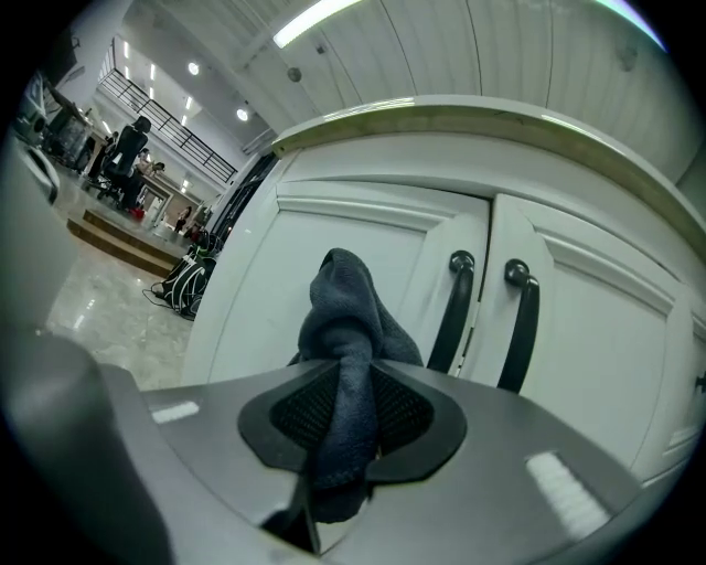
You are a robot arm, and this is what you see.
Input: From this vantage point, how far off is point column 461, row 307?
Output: 7.8 cm
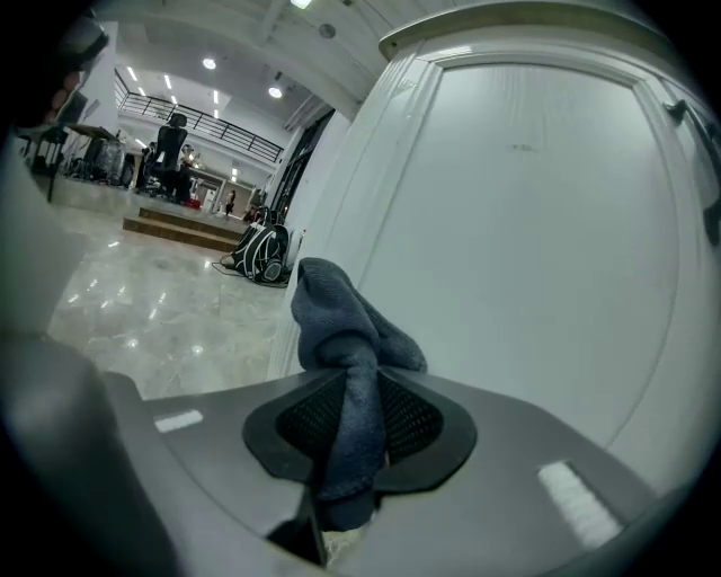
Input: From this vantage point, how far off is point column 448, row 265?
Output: 8.4 cm
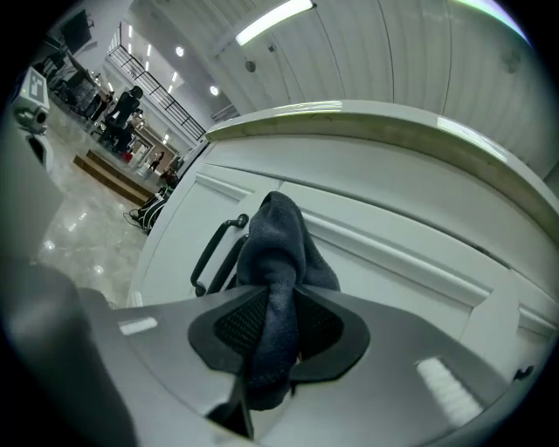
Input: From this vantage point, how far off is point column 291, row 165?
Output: 16.1 cm
